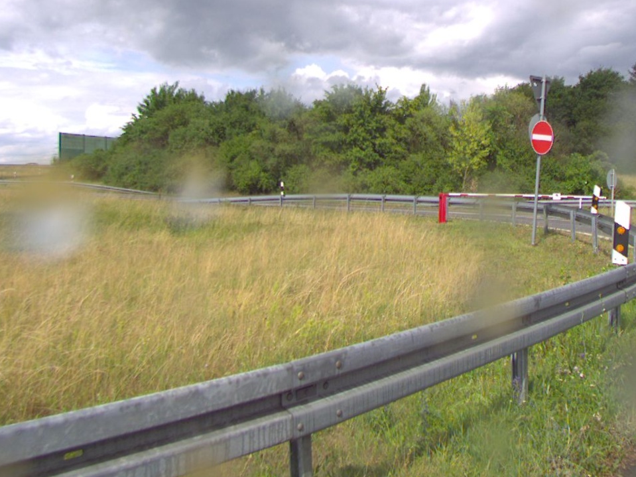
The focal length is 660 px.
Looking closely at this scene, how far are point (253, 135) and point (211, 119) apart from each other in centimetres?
745

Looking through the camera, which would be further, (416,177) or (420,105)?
(420,105)

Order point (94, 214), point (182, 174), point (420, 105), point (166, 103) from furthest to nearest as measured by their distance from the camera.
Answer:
point (166, 103), point (182, 174), point (420, 105), point (94, 214)

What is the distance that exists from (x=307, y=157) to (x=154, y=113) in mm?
24980

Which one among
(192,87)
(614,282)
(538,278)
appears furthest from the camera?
(192,87)

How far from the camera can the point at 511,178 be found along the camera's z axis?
43965mm

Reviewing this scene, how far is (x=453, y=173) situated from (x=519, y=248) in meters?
31.3

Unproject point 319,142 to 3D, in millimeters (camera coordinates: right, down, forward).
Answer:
(196, -7029, 49867)

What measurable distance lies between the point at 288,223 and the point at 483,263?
1113 centimetres

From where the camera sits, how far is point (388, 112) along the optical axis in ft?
158

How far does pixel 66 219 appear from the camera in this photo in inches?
1047

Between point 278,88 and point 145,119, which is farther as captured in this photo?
point 145,119

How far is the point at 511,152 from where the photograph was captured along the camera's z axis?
150 ft

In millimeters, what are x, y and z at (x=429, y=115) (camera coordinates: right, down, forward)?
(8232, -8703, 47461)

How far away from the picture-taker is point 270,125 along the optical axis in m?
52.9

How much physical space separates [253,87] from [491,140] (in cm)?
2771

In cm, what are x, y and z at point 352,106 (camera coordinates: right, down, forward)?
(270, -976, 4989)

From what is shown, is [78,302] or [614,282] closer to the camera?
[614,282]

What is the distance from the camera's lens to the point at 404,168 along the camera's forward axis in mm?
46188

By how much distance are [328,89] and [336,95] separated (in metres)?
0.95

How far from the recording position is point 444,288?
962cm

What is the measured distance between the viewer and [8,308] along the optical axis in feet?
28.3

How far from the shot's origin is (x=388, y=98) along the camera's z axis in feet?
165
